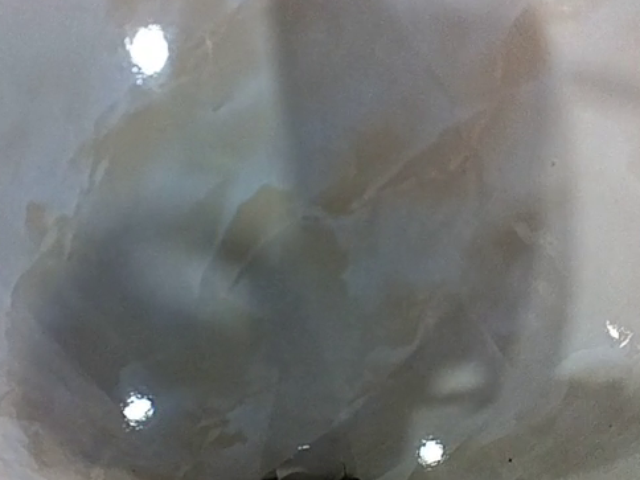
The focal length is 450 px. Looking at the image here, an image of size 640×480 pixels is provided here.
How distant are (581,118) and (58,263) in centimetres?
8.9

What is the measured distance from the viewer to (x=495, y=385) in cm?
8.3

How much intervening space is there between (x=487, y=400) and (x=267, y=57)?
0.076 meters

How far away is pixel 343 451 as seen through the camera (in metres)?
0.086

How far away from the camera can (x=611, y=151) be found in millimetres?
67

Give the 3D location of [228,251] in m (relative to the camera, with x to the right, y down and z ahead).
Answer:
(-0.014, 0.002, 0.067)

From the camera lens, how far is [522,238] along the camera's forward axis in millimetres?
71

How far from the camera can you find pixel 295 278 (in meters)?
0.070

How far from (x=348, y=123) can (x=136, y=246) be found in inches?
1.44

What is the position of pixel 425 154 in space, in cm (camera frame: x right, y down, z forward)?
(1.5, -1.3, 6.4)

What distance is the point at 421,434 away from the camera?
86mm

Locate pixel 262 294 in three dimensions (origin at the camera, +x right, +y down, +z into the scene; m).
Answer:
(-0.009, 0.009, 0.071)

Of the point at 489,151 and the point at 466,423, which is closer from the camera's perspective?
the point at 489,151

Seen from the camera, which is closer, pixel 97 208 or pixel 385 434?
pixel 97 208

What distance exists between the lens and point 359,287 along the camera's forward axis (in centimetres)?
7.2

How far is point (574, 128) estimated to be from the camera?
6.5cm

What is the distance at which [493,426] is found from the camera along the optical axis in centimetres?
8.8

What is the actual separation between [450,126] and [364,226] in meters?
0.020

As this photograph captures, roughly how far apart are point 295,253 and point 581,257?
5.2 centimetres
